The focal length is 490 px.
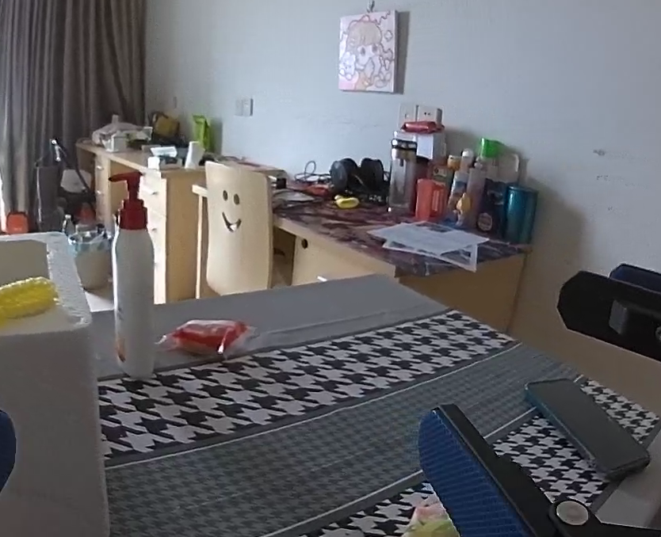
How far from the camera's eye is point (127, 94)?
339.5cm

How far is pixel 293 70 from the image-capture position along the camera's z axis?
198.9 cm

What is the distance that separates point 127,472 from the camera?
0.314 m

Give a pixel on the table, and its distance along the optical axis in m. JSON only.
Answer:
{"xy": [292, 444], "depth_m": 0.382}

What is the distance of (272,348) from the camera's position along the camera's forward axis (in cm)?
54.0

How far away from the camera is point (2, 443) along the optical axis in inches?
3.22

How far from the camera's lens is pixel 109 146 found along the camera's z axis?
2541mm

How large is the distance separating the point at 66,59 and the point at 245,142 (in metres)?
1.876

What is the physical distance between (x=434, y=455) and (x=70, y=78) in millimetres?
3841

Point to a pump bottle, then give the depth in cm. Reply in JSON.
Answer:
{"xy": [133, 298], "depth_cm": 41.3}

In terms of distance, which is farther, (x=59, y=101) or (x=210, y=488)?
(x=59, y=101)

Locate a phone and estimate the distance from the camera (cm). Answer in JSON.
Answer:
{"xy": [586, 426], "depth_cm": 42.5}

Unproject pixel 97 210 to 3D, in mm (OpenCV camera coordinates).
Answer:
(-1460, -375, 2819)

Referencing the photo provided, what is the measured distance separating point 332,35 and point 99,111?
235.6 centimetres

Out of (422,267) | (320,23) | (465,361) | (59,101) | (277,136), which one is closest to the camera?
(465,361)

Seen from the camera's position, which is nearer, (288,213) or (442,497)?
(442,497)

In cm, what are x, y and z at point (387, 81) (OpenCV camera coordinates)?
(21.9, -63.3, 158.9)

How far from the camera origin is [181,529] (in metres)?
0.275

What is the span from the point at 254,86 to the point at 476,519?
7.846ft

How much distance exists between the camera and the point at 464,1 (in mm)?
1294
